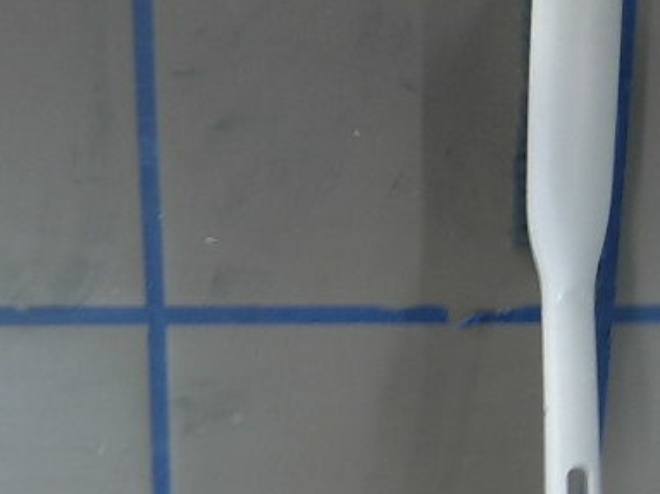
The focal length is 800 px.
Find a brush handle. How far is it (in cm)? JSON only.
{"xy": [574, 486], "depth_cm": 37.1}
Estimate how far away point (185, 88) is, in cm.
39.2
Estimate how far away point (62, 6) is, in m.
0.381
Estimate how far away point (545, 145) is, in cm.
35.7
